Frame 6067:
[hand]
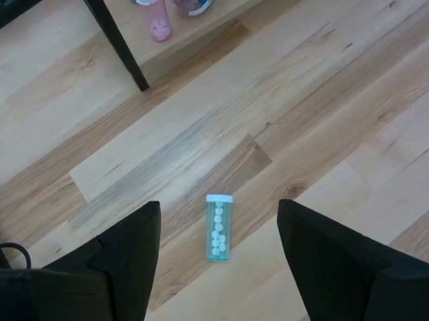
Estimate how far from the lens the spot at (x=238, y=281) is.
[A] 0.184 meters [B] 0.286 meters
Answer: B
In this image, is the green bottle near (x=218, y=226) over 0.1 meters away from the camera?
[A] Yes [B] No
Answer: A
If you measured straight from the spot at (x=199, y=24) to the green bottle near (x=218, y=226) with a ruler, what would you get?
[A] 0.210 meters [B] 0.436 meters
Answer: A
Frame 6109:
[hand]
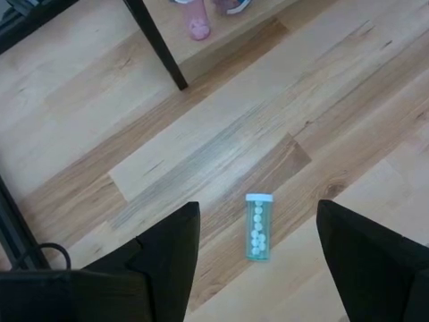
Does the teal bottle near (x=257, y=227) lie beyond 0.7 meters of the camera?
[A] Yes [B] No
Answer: B
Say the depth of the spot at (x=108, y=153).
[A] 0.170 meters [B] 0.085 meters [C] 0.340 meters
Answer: C
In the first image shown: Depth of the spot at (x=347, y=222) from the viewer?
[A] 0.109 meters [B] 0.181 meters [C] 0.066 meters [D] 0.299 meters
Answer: D
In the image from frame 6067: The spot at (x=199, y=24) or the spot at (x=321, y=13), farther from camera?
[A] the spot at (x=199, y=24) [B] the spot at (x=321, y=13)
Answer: B
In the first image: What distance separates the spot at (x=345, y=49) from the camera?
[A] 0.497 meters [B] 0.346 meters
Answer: B
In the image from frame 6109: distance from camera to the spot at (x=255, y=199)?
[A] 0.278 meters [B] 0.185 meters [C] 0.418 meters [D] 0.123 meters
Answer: A
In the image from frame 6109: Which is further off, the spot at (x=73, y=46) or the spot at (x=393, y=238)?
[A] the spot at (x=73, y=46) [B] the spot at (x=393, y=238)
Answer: A
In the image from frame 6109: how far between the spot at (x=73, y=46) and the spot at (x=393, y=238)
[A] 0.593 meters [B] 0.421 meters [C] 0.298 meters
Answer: B
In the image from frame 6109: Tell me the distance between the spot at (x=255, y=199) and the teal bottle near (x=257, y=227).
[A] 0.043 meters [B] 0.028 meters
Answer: B
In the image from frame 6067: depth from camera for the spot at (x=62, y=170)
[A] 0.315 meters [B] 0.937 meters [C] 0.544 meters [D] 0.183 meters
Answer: A
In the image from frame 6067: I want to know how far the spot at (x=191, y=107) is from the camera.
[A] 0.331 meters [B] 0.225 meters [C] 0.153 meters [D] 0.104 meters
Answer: A
